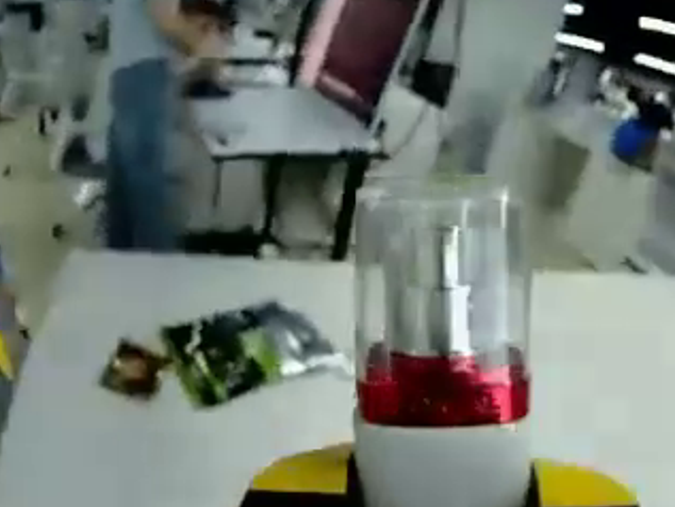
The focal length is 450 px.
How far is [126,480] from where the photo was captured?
0.280 m

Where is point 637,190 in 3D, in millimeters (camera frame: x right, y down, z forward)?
(1633, -356, 2077)

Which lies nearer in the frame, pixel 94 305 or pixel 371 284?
pixel 371 284

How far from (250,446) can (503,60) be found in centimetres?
446.4

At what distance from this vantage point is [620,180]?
222.4cm

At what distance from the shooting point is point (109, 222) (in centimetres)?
142.9

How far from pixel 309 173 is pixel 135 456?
202.7 cm

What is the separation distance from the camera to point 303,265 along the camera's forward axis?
59.2cm

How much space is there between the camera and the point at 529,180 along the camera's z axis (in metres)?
3.325

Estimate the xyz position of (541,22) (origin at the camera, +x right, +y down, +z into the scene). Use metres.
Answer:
(1.929, -2.360, 3.774)

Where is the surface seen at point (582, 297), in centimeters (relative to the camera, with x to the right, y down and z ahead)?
(39.4, 7.4, 65.5)

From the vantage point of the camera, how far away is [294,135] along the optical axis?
646mm

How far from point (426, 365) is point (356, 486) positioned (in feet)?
0.116

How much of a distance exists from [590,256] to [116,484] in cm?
276.1

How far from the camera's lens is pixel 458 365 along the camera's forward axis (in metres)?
0.082

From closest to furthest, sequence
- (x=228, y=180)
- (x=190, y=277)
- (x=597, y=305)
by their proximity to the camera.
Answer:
(x=190, y=277)
(x=597, y=305)
(x=228, y=180)

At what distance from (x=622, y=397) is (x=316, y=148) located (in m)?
0.523

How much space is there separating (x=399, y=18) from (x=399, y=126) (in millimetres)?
1483

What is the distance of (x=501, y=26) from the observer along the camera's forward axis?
3.806 m

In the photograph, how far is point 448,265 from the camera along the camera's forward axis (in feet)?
0.274

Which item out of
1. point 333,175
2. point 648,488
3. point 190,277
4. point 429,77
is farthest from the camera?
point 429,77

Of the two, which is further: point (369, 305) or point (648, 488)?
point (648, 488)

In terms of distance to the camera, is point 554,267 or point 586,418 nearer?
point 586,418
